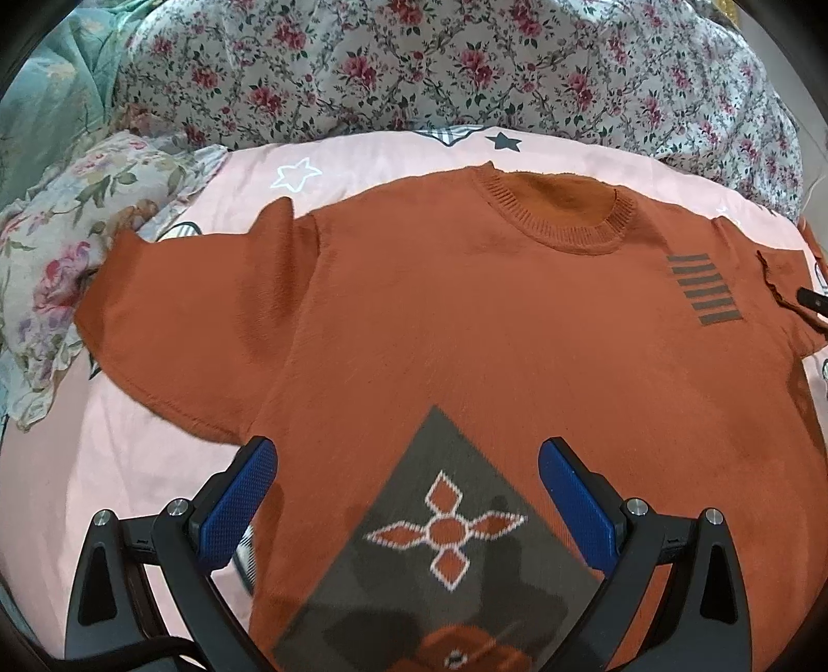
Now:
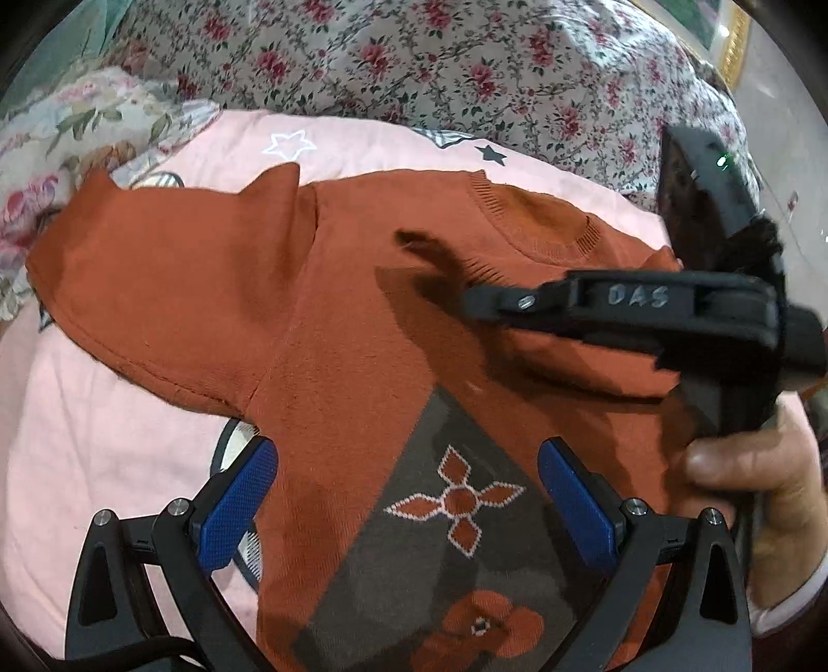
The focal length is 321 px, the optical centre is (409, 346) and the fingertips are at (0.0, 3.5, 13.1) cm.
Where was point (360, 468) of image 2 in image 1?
[348, 489]
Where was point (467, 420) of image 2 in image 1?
[463, 443]
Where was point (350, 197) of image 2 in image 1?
[350, 218]
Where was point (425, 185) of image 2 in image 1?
[428, 189]
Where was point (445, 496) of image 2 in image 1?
[431, 525]
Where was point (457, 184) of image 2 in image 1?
[463, 182]
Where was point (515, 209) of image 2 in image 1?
[530, 197]
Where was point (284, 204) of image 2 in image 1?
[280, 239]
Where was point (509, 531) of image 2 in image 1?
[500, 564]
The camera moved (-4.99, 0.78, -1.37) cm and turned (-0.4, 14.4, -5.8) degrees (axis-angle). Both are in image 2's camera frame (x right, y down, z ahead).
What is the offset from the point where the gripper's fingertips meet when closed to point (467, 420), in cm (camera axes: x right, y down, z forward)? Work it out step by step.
Match in image 1: (463, 443)
Lens distortion: small
Without the rotation = (463, 443) rotated by (0.4, -14.4, 5.8) degrees = (372, 441)
Disparity in x = 372 - 467 = -95 px
Pixels from centre = 372 - 409 = -37 px
Depth = (focal length · move right - pixels from centre · move ahead) / disparity = (321 · (-4.99) - (-37) · (-1.37)) / (-95) = (-1601.79 - 50.69) / (-95) = -1652.48 / (-95) = 17.4 cm
Right of the camera ≈ 3.2 cm
Down from the camera ≈ 4.2 cm
From the fingertips = (right, down, depth) - fingertips = (3.2, 4.2, 17.4) - (0.0, 3.5, 13.1) = (3.2, 0.7, 4.3) cm
Between the fingers? no
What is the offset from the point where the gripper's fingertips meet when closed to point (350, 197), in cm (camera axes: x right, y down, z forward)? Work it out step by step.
Match in image 1: (350, 218)
Lens distortion: small
Without the rotation = (350, 218) rotated by (0.4, -14.4, 5.8) degrees = (275, 195)
Disparity in x = 275 - 350 = -75 px
Pixels from centre = 275 - 409 = -134 px
Depth = (focal length · move right - pixels from centre · move ahead) / disparity = (321 · (-4.99) - (-134) · (-1.37)) / (-75) = (-1601.79 - 183.58) / (-75) = -1785.37 / (-75) = 23.8 cm
Right of the camera ≈ -4.8 cm
Down from the camera ≈ -12.1 cm
From the fingertips = (right, down, depth) - fingertips = (-4.8, -12.1, 23.8) - (0.0, 3.5, 13.1) = (-4.8, -15.6, 10.7) cm
Between the fingers? no
